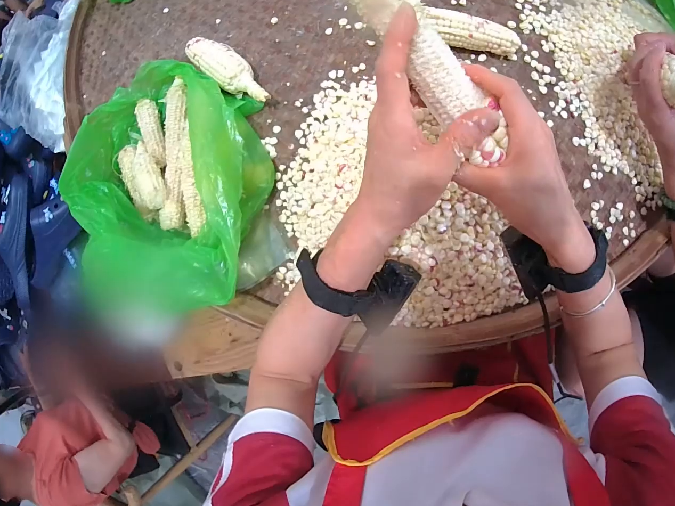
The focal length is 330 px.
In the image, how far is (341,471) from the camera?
0.681ft

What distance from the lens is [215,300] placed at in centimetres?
31.0

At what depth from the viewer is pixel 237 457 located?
0.211 metres

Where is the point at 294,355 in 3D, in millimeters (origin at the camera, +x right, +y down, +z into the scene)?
(-38, 90, 277)

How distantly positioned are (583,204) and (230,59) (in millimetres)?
477

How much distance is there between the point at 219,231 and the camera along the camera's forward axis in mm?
311

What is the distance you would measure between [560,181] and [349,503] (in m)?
0.261

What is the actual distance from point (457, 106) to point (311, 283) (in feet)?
0.553

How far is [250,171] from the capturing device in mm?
348

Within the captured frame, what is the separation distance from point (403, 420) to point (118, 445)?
78.8 centimetres

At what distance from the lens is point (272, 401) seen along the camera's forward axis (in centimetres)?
27.6

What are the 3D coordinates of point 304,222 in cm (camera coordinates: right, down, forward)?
(-3.9, -3.6, 39.1)

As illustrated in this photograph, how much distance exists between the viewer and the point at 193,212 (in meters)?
0.354

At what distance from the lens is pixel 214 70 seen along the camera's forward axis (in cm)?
35.1

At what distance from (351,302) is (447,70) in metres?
0.182

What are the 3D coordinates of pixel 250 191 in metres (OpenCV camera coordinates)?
(-0.102, -0.071, 0.366)

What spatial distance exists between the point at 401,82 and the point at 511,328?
28.2cm

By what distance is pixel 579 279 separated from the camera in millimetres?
199
